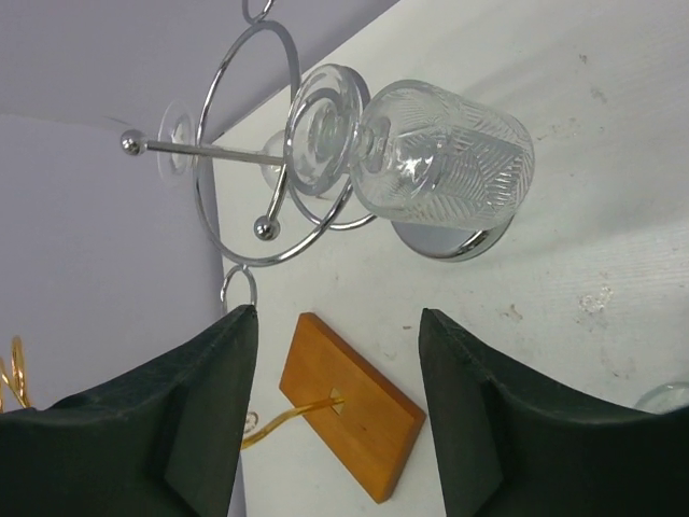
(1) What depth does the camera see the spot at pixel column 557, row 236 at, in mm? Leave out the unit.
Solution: 384
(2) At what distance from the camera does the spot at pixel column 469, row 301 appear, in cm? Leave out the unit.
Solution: 44.6
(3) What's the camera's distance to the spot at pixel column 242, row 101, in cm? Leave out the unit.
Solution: 71.9
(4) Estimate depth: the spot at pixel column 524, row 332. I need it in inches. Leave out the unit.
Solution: 16.0
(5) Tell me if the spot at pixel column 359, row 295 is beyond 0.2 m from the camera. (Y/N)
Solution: Y
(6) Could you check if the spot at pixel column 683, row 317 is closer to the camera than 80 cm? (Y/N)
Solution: Y
